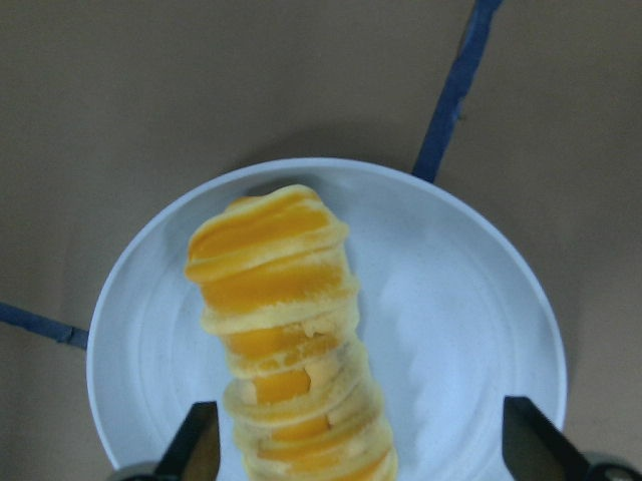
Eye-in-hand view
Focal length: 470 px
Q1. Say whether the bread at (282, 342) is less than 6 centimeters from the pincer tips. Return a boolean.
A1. true

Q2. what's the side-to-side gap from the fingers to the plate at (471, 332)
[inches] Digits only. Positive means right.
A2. 2.1

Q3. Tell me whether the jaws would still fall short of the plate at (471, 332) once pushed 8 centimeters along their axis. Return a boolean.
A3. false

